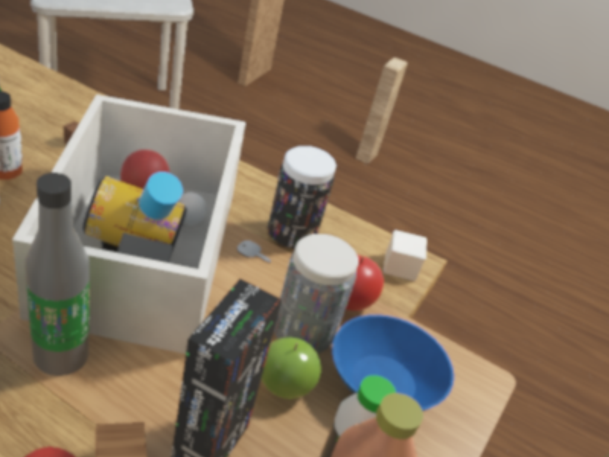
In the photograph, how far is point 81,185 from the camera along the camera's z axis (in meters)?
0.877

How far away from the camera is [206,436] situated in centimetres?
60.3

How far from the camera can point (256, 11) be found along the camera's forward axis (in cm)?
243.2

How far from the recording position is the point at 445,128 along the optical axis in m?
2.644

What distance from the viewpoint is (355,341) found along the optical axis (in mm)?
812

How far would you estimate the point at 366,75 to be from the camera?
285.4 cm

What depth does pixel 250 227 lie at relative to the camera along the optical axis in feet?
3.137

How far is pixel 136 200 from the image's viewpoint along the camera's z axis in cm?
80.5
